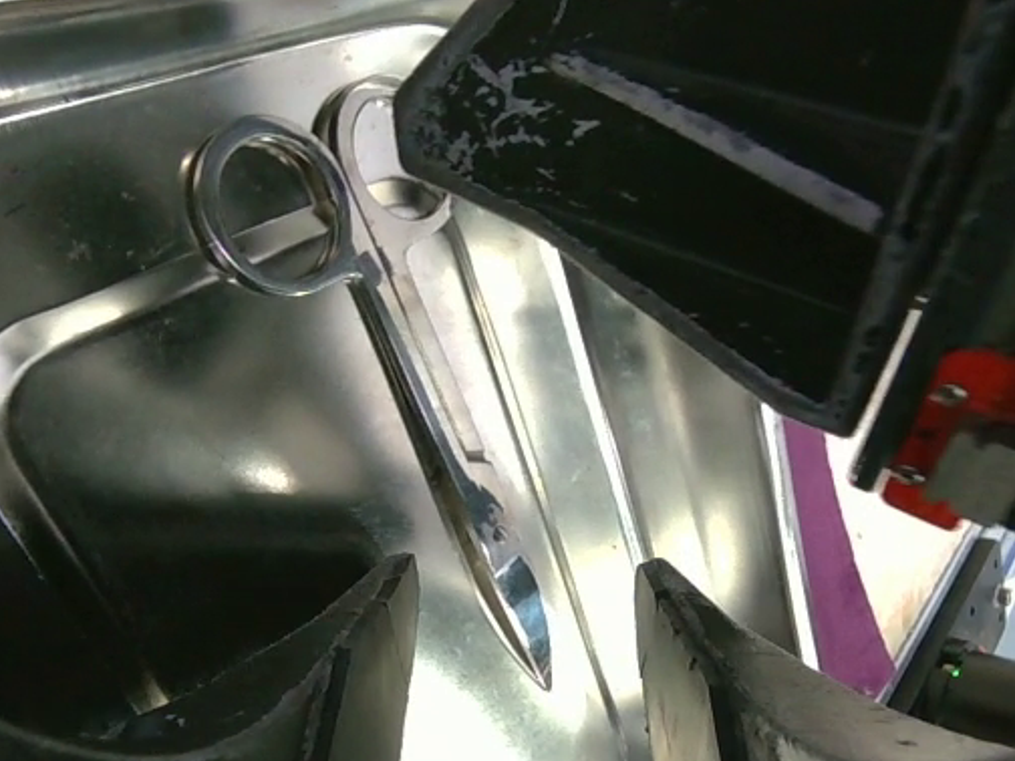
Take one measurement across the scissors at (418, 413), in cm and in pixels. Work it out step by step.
Real size ≈ 12.8 cm
Endpoints: (275, 121), (551, 683)
Size in the image = √((551 − 275)² + (683 − 121)²) = 626 px
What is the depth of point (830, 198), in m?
0.073
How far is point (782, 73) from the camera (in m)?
0.077
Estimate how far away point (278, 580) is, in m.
0.137
